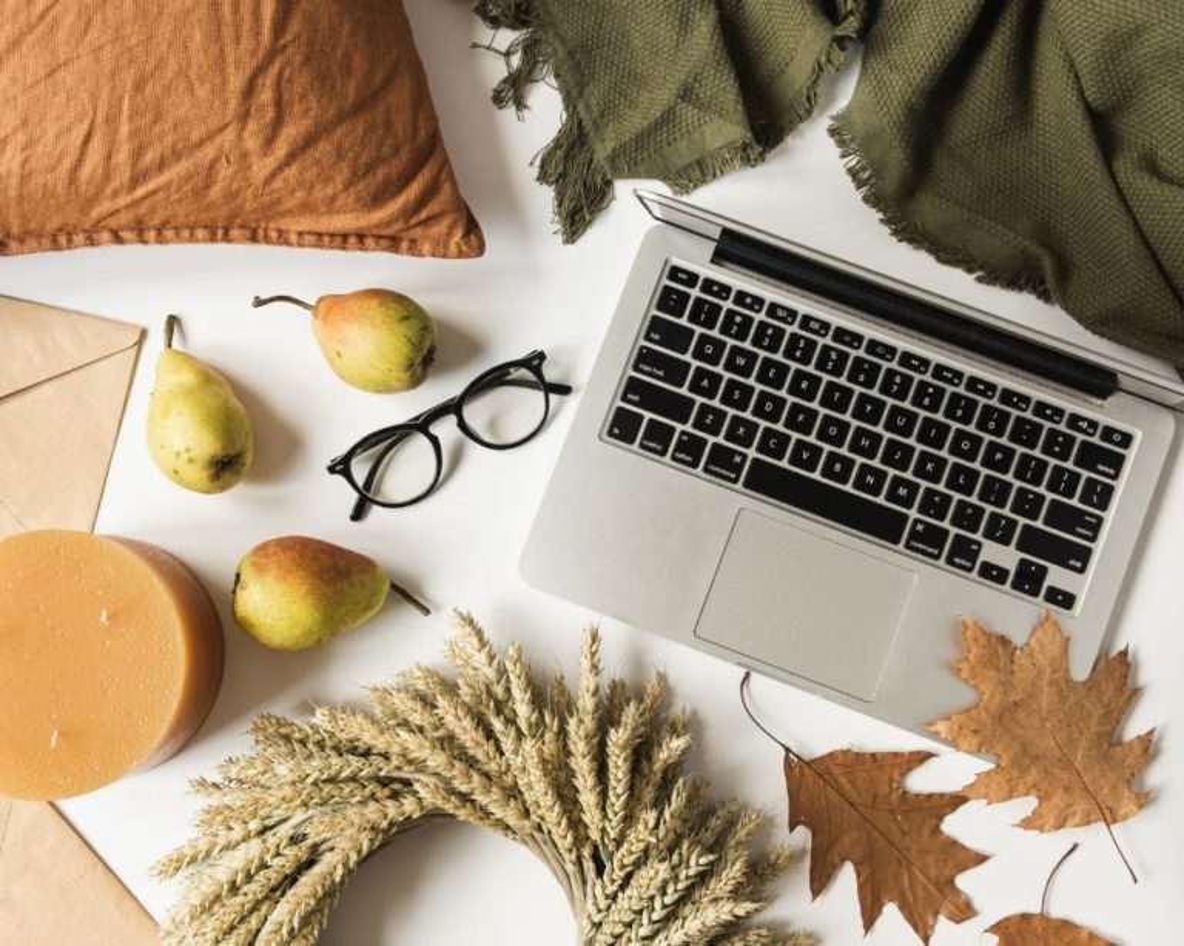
Check whether the distance from the camera to the green pear at [307, 592] exceeds 10 in. Yes or no?
Answer:
yes
Could you tell me how far apart the eyeglasses at [477, 419] and the laptop at [845, 470] really are?
Answer:
8.1 in
Need depth of the point at [1121, 612] from the camera.
Answer:
33.6 in
Roughly how far is the spacebar key at [827, 501] from the green pear at [307, 592] in the actual scene?
Answer:
11.2 in
The laptop keyboard at [871, 435] from the point at [1121, 612], distance?
Answer:
6.8 in
What is the depth value of the laptop keyboard?
Answer:
33.2 in
Tell me how far into the scene the laptop at [845, 470] sits, measured from the camera.
Answer:
33.2 in
